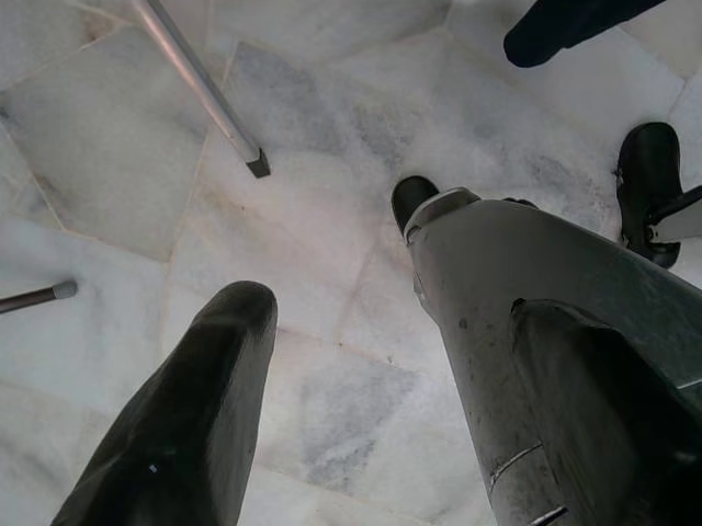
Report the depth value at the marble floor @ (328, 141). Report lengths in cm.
about 61.6 cm
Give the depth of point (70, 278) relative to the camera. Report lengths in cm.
about 69.0 cm
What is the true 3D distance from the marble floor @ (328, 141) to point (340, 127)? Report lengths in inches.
about 1.0 in
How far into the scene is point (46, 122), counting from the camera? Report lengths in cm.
about 63.9 cm
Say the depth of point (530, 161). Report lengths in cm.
about 60.6 cm
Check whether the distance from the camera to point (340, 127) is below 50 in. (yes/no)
yes
